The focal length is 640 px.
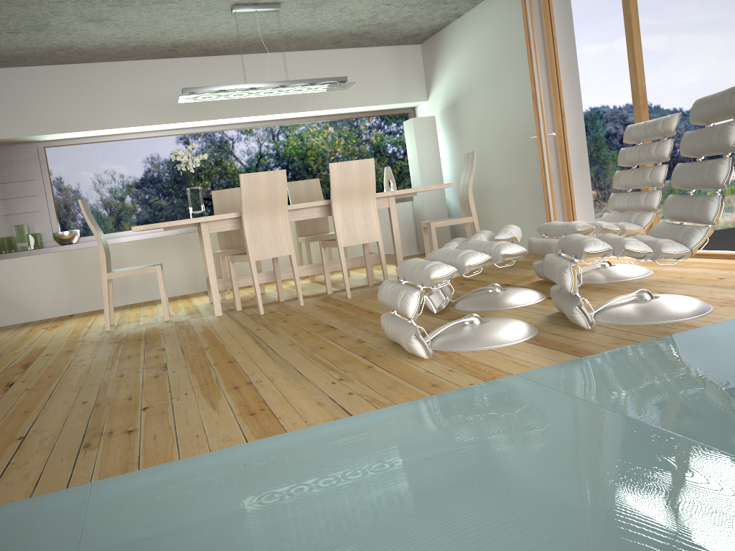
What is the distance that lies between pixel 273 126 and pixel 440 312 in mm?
4384

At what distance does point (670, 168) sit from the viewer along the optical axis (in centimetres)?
450

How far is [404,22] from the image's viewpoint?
648cm

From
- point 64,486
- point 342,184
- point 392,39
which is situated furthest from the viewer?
point 392,39

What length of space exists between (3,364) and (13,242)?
8.89ft

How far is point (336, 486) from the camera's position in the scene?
159 cm

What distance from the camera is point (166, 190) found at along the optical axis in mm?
7023

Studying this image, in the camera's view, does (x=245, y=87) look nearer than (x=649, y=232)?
No

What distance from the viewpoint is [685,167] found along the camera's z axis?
300 cm

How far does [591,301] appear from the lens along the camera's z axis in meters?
3.41

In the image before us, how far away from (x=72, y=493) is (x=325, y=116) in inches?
246

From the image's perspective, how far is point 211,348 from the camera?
3603mm

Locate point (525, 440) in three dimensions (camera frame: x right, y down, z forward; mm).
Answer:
(426, 495, 1712)

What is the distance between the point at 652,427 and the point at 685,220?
1616 millimetres

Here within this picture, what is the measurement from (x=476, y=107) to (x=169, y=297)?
12.3ft

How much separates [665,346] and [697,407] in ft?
2.16

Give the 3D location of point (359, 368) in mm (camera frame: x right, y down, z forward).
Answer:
(-35, 477, 2706)

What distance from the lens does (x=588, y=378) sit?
215cm

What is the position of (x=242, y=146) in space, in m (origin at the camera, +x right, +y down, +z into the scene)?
(-1.43, -1.26, 7.28)

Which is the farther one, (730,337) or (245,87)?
(245,87)

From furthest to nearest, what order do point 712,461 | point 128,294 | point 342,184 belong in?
point 128,294 → point 342,184 → point 712,461

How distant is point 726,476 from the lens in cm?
137
